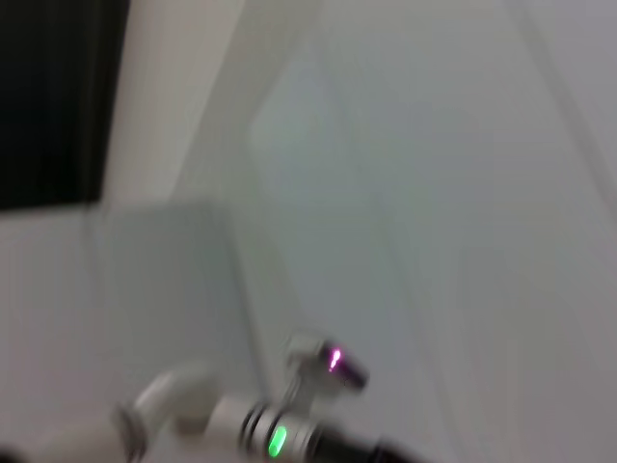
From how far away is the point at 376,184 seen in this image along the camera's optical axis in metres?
0.890

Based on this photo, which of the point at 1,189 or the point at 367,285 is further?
the point at 1,189

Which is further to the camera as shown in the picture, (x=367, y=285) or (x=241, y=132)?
(x=241, y=132)

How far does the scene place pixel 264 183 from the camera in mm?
1280

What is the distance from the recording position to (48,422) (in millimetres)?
1306

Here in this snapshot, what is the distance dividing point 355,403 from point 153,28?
1.643m

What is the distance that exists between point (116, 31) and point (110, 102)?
439mm

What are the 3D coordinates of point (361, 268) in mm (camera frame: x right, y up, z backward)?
(75, -58, -954)

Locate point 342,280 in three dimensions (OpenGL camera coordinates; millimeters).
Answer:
(48, -81, -1014)

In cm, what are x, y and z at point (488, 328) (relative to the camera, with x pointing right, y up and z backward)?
(21.1, -11.6, -71.5)

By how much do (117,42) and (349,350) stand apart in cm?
232.9

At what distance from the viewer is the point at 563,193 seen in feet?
1.989

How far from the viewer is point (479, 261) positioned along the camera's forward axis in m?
0.715

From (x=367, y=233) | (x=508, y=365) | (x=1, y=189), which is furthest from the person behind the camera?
(x=1, y=189)

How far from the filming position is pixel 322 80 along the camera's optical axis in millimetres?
1012

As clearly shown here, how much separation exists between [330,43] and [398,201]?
0.317 m

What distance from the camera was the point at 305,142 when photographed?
1.090 meters

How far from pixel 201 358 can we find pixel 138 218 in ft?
1.324

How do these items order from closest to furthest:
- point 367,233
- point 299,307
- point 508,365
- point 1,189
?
point 508,365
point 367,233
point 299,307
point 1,189

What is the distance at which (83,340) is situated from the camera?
138.8 centimetres

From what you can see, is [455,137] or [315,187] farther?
[315,187]

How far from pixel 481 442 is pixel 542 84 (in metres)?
0.442

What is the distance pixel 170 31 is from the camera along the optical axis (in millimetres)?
1929
